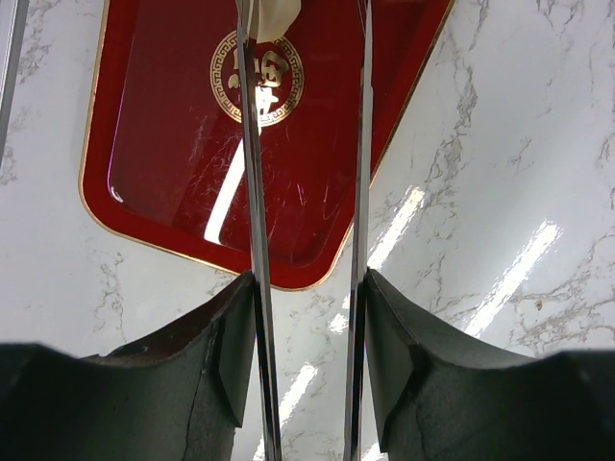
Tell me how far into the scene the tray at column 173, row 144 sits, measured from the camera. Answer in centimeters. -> The camera is 24 cm from the tray at column 173, row 144.
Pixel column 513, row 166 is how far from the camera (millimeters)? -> Looks like 241 mm.
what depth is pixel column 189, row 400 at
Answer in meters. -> Its depth is about 0.07 m.
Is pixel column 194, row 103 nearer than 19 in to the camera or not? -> Yes.
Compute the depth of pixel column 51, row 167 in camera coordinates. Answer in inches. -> Pixel column 51, row 167 sits about 10 in away.
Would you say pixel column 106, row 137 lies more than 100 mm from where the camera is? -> Yes.
